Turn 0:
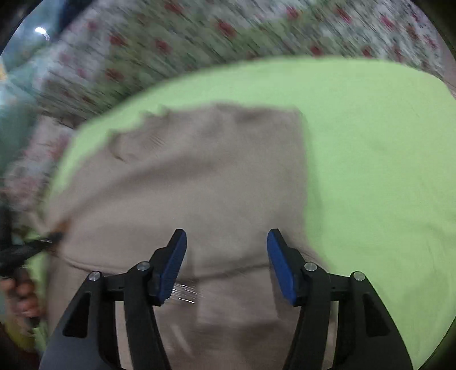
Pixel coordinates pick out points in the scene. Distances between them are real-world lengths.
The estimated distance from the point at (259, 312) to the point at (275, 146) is 0.159 m.
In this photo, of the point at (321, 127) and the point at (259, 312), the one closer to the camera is the point at (259, 312).
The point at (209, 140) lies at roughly 0.213 m from the camera.
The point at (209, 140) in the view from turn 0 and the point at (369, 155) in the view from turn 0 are 0.191 m apart.
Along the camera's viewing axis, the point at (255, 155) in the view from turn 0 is 0.184 m out.
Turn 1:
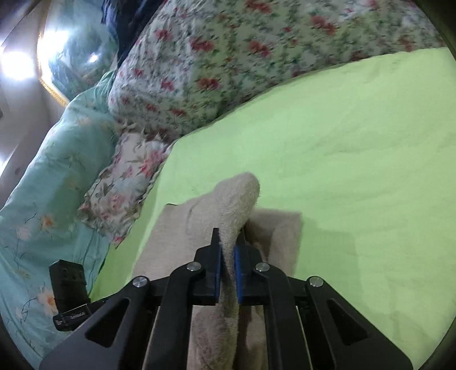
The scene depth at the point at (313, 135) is 0.213 m.
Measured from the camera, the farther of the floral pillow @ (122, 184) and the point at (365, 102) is the floral pillow @ (122, 184).
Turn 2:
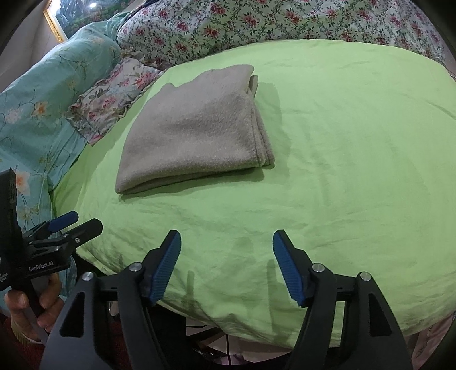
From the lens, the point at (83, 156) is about 0.472 m away.
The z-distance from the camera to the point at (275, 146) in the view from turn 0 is 0.180 m.
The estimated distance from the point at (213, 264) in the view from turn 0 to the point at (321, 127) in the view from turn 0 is 0.191 m.
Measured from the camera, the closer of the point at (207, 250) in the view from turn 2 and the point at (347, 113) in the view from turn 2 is the point at (207, 250) in the view from turn 2.
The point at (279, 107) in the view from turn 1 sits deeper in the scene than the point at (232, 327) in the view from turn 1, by 0.202 m.
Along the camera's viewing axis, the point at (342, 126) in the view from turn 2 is 0.187 m out.
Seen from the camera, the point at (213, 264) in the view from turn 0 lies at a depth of 0.135 m.
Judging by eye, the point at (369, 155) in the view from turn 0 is 0.138 m from the camera.
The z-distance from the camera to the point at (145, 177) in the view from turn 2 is 0.213 m.
